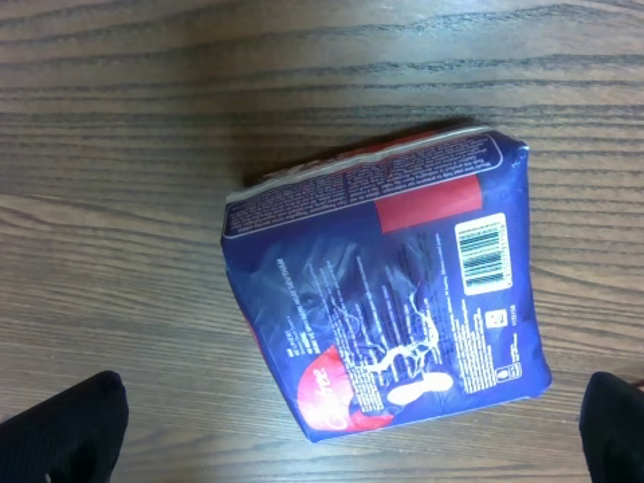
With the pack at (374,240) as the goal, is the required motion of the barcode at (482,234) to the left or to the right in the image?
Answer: Left
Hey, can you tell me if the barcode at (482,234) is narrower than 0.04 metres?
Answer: Yes
